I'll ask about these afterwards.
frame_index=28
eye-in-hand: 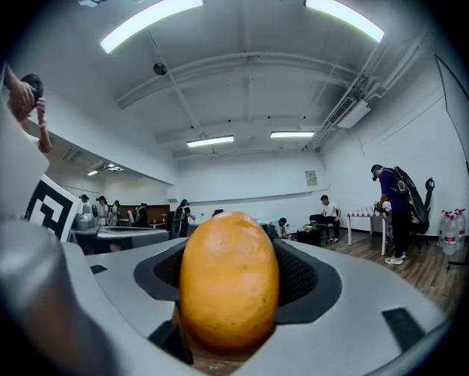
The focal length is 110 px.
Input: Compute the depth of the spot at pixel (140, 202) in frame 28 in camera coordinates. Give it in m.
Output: roughly 4.56 metres
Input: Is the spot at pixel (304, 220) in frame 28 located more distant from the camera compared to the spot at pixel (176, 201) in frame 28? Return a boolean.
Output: false
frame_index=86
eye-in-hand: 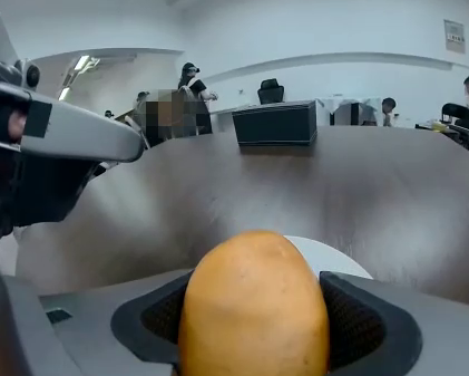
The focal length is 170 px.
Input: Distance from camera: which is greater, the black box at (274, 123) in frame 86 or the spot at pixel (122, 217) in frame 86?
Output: the black box at (274, 123) in frame 86
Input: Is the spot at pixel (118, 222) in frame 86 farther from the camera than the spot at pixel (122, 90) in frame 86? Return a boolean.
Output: false
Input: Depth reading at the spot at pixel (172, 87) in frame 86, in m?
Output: roughly 4.07 metres
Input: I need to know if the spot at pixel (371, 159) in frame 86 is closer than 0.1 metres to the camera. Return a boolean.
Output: false
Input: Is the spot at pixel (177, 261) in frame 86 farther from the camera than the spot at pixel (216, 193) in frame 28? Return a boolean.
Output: false
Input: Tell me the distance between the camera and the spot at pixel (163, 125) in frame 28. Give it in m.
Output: roughly 2.79 metres
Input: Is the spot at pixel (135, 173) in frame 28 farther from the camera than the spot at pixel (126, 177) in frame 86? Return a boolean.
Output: true
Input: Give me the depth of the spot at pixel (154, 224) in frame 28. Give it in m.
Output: roughly 3.73 metres
